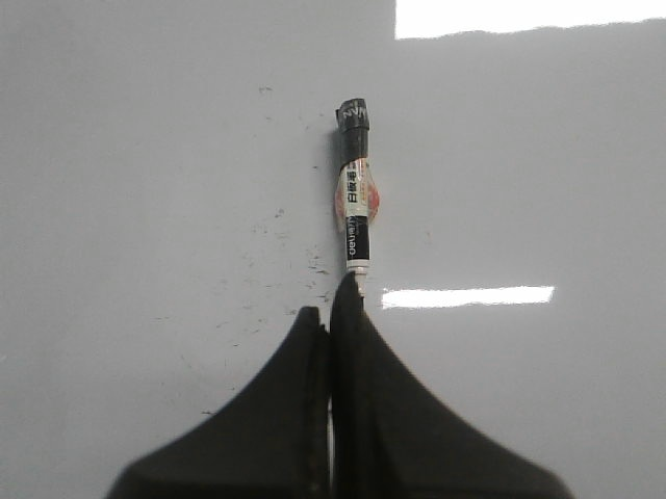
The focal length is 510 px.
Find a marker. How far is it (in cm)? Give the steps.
Position in the image: (357, 198)
Opposite edges: (335, 197), (378, 197)
Apparent size = 378 - 335 = 43 px
Real size ≈ 2.8 cm
Depth = focal length × real size / apparent size = 510 × 2.8 / 43 = 33.2 cm
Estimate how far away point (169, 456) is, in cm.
6.0
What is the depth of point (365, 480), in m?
0.069
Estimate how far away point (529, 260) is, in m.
0.335
